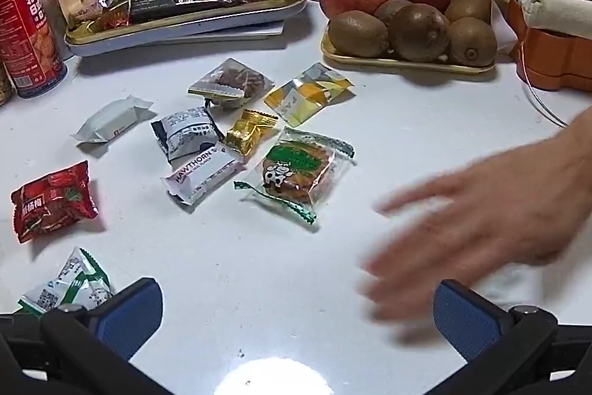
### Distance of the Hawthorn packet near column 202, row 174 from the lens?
The camera sees the Hawthorn packet near column 202, row 174 at a depth of 34.7 cm.

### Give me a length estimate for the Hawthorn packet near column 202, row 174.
The length of the Hawthorn packet near column 202, row 174 is about 6.4 cm.

